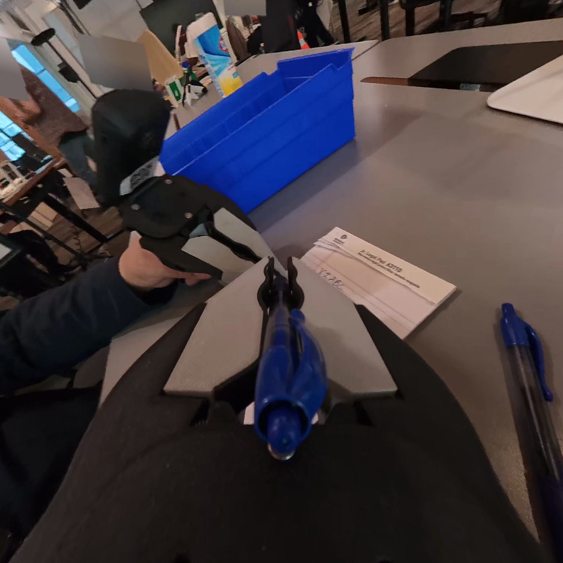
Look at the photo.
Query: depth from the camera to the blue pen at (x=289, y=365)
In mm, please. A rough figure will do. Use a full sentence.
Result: From where the picture was taken, the blue pen at (x=289, y=365) is about 56 mm away.
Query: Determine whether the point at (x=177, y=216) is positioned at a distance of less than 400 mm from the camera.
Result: Yes
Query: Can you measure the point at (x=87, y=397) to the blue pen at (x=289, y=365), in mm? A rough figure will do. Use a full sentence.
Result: The distance separating the point at (x=87, y=397) and the blue pen at (x=289, y=365) is roughly 432 mm.
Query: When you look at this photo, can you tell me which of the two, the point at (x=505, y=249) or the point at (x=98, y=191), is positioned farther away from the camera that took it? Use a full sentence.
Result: Comparing how far the point at (x=505, y=249) and the point at (x=98, y=191) are from the camera, the farther is the point at (x=98, y=191).
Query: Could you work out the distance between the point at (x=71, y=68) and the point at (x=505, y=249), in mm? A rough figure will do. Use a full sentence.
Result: In the real scene, the point at (x=71, y=68) and the point at (x=505, y=249) are separated by 6804 mm, point to point.
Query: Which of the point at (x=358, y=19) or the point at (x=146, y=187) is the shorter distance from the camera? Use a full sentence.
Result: From the camera's viewpoint, the closer of the point at (x=358, y=19) and the point at (x=146, y=187) is the point at (x=146, y=187).
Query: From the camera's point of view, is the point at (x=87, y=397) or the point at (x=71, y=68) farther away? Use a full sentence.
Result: Ranking the point at (x=71, y=68) and the point at (x=87, y=397) by depth, the farther comes out as the point at (x=71, y=68).
